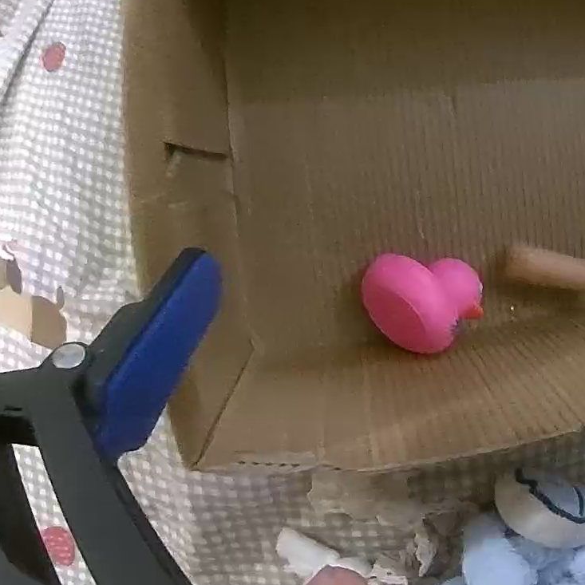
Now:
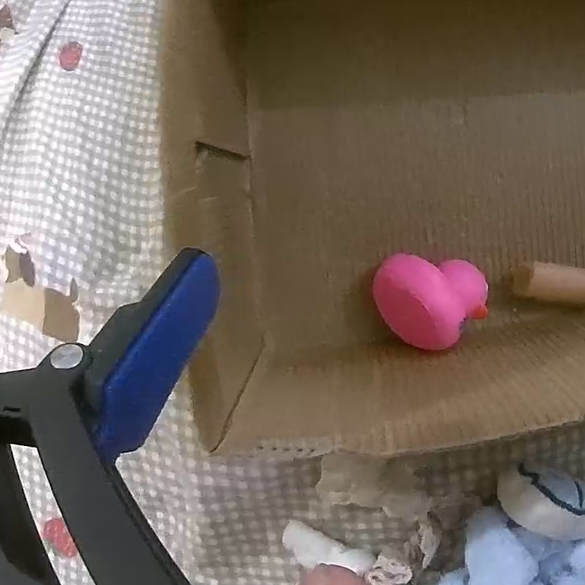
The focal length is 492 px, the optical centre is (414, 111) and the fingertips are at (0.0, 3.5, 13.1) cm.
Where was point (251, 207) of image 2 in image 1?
[235, 206]
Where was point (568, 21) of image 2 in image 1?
[563, 6]
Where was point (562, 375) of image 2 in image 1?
[560, 378]
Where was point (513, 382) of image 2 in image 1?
[509, 387]
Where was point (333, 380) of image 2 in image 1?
[323, 383]
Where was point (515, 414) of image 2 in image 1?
[510, 424]
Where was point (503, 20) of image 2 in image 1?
[494, 6]
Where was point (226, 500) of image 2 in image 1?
[217, 509]
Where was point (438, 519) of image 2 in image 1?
[434, 526]
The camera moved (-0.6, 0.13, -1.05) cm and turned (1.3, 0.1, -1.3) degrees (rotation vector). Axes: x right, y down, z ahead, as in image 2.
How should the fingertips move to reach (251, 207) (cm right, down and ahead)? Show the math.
Match in image 1: (235, 206)
Lens distortion: too large to triangulate
Estimated depth ≈ 22.0 cm
Right of the camera ≈ -7.7 cm
Down from the camera ≈ 4.5 cm
Offset = (right, down, depth) - fingertips = (-7.7, 4.5, 22.0) - (0.0, 3.5, 13.1) = (-7.7, 1.0, 8.9) cm
If I closed now, would that point be between the fingertips? no
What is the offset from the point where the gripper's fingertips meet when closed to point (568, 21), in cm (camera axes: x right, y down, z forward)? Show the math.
Match in image 1: (563, 6)
Lens distortion: small
Without the rotation = (563, 6) rotated by (-1.3, -0.1, 1.3) degrees = (564, 21)
Parallax in x = 564 - 568 = -4 px, too small to triangulate
Estimated depth ≈ 25.6 cm
Right of the camera ≈ 8.4 cm
Down from the camera ≈ -4.9 cm
Offset = (right, down, depth) - fingertips = (8.4, -4.9, 25.6) - (0.0, 3.5, 13.1) = (8.4, -8.4, 12.5) cm
If I closed now, would that point be between the fingertips? no
